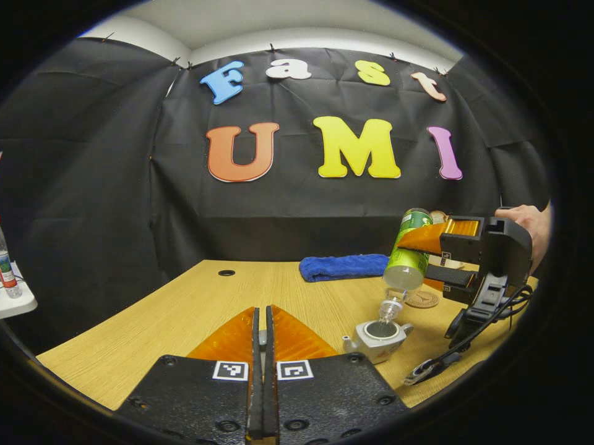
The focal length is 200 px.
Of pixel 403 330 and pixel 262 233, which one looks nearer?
pixel 403 330

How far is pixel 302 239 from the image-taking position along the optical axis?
2.290ft

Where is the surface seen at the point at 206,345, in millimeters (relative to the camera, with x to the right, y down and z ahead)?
(-46, 79, 80)

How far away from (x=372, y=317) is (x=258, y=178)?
0.620 metres

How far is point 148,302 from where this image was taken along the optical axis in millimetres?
280

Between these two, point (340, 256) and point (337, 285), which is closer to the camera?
point (337, 285)

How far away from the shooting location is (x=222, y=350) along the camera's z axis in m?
0.077

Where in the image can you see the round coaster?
[423, 298]

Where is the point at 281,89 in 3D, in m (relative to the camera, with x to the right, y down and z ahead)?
(-0.035, -0.693, 0.699)

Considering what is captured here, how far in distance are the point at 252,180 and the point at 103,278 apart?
0.708 metres

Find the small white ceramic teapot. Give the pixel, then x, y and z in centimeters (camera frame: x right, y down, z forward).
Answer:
(380, 340), at (9.9, 14.2, 16.2)

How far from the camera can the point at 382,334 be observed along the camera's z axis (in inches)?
6.90

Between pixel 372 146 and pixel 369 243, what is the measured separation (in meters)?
0.426

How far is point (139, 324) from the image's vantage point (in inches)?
7.76

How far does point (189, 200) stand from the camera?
68.3 centimetres

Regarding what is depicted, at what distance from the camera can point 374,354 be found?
0.498 feet

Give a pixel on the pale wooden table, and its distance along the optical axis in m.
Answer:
(187, 309), 0.292 m

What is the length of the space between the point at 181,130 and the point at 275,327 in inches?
36.44

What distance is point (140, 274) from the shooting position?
0.562m

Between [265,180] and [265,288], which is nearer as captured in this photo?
[265,288]
